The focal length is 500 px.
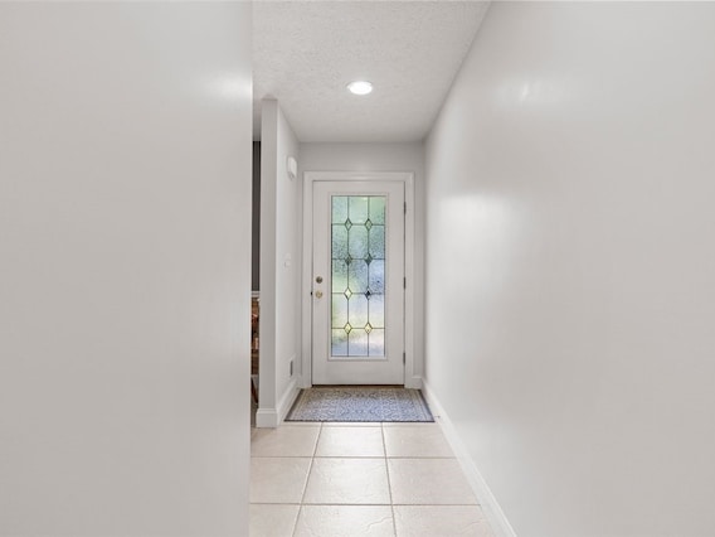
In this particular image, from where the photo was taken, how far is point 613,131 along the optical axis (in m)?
1.18

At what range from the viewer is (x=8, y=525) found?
1.86 feet

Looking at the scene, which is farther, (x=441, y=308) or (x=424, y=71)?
(x=441, y=308)

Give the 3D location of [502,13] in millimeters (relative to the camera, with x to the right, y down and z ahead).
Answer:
(623, -1092, 2144)

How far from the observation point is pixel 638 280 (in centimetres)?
107

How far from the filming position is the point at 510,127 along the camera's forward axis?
79.0 inches

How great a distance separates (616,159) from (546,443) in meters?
0.91

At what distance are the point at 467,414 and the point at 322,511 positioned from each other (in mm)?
958

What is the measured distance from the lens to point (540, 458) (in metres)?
1.64

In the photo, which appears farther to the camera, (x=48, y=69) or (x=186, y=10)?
(x=186, y=10)

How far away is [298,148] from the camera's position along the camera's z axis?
15.5 feet

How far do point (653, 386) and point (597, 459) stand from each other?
341 millimetres

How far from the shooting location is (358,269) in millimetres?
4801

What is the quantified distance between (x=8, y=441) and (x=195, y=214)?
64cm

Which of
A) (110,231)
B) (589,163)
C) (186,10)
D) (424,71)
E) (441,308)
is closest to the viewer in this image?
(110,231)

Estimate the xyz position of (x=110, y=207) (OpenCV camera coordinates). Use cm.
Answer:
(-37, -9, 76)

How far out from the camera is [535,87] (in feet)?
5.63

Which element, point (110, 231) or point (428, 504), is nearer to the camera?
point (110, 231)

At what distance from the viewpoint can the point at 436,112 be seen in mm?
3890

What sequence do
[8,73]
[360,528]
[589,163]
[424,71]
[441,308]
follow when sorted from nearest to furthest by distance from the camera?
[8,73] → [589,163] → [360,528] → [424,71] → [441,308]

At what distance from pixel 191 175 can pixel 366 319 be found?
12.5 ft

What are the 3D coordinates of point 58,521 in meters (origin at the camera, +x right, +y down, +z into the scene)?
(-0.39, 0.33, 0.65)

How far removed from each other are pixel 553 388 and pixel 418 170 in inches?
136
